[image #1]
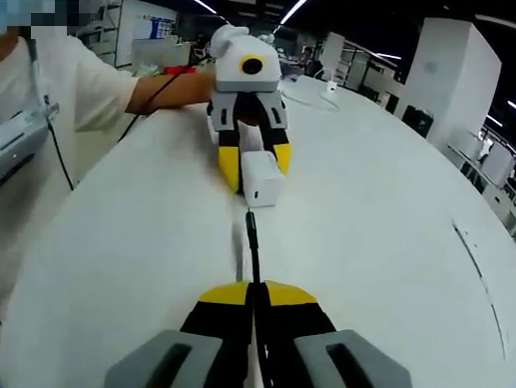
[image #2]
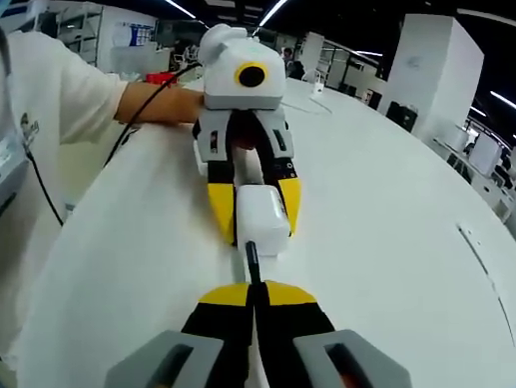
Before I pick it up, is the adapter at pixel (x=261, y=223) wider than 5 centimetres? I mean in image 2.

No.

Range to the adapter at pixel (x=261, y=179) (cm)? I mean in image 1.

Roughly 18.3 centimetres.

